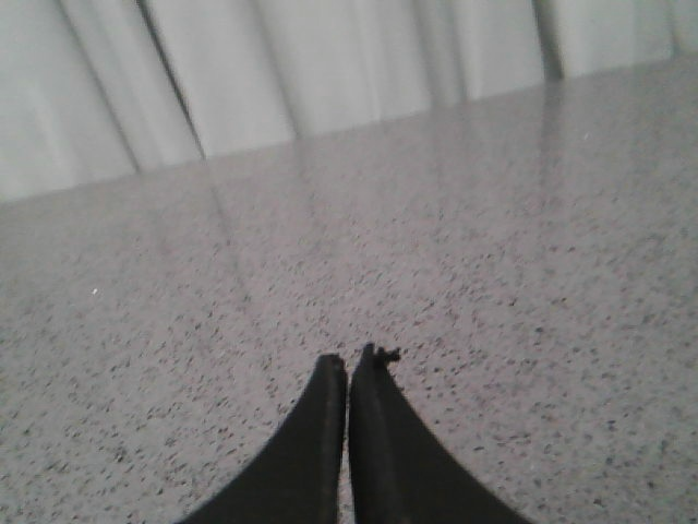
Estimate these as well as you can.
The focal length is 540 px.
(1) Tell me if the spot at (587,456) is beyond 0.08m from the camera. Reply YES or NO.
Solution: YES
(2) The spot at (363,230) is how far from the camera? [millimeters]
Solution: about 358mm
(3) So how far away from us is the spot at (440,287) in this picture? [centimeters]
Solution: about 27.9cm
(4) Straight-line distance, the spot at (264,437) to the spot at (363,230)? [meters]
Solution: about 0.175m
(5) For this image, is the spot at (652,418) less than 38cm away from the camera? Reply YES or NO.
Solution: YES
